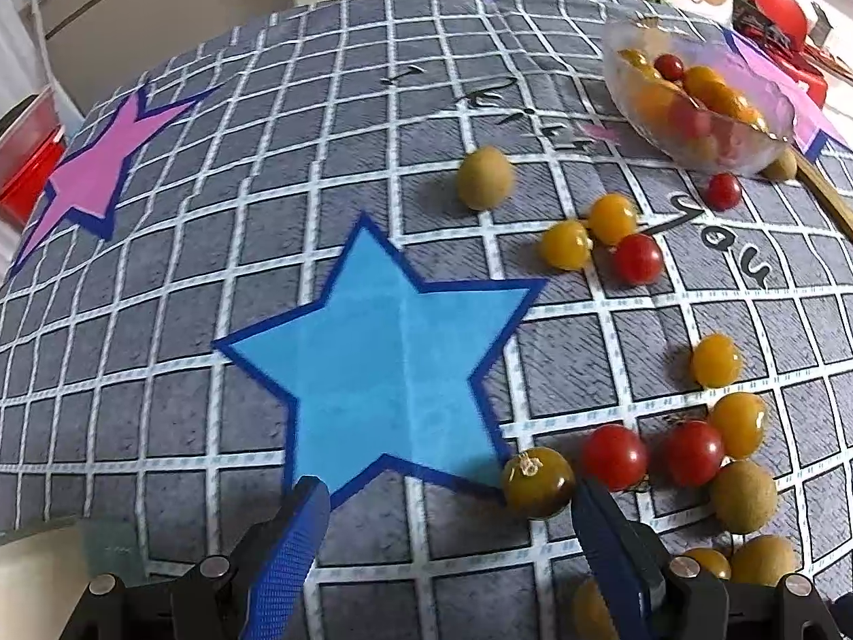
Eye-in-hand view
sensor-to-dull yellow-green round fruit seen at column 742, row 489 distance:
4.4 inches.
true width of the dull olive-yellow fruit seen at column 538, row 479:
0.9 inches.
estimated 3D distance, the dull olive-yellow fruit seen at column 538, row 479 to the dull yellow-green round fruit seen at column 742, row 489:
2.9 inches.
